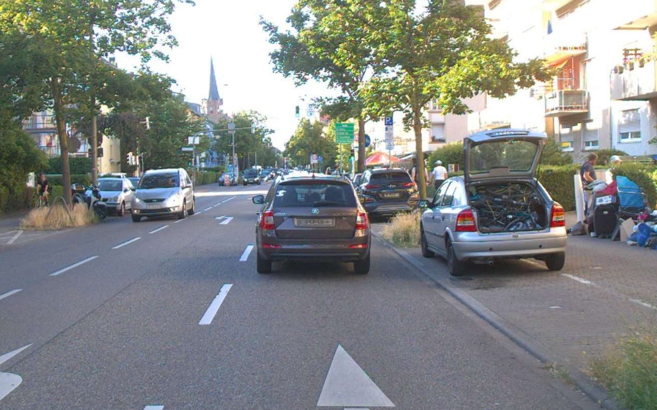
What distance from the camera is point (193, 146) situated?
77.8 metres

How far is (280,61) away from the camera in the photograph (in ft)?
117

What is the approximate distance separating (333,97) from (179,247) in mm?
20219

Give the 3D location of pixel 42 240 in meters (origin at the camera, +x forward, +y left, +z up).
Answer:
(20.72, 7.27, -0.87)

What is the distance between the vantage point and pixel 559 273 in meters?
11.6

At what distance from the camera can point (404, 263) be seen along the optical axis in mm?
13952

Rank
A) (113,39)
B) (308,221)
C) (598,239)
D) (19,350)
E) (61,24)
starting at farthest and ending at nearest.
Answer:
(113,39), (61,24), (598,239), (308,221), (19,350)

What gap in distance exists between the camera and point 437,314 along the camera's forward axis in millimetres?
8886

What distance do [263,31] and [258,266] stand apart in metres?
23.9

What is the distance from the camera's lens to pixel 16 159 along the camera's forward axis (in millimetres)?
31625

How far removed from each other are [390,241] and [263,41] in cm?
2043

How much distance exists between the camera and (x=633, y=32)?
34679mm

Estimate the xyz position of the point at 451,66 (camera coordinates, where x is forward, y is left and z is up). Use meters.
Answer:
(17.79, -2.67, 2.88)

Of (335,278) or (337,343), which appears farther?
(335,278)

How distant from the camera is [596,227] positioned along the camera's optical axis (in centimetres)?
1670

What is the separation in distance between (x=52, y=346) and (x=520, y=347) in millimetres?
4105

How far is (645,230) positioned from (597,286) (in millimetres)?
5013

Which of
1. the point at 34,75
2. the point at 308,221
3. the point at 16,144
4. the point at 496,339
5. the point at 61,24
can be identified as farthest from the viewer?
the point at 16,144

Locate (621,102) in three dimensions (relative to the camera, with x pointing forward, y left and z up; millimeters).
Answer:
(36335, -12862, 4301)

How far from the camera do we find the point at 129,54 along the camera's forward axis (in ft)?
94.3

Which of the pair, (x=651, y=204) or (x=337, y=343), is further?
(x=651, y=204)

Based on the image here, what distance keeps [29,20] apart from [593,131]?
27667 mm

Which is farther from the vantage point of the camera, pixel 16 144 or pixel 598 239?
pixel 16 144
